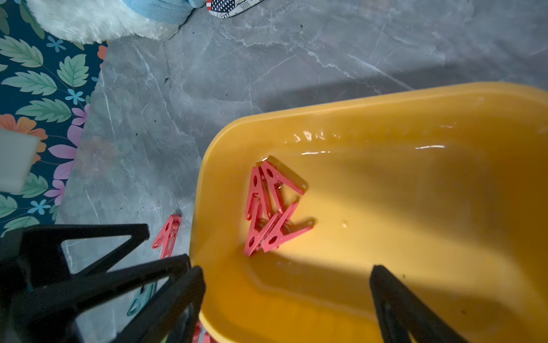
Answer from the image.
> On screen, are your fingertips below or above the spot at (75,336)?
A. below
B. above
B
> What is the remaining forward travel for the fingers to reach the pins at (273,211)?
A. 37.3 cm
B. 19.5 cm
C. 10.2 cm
C
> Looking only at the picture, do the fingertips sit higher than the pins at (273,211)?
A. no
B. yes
A
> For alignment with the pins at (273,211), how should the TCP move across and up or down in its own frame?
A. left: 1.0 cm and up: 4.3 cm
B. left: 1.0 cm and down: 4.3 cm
B
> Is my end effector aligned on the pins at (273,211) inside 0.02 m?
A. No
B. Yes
A
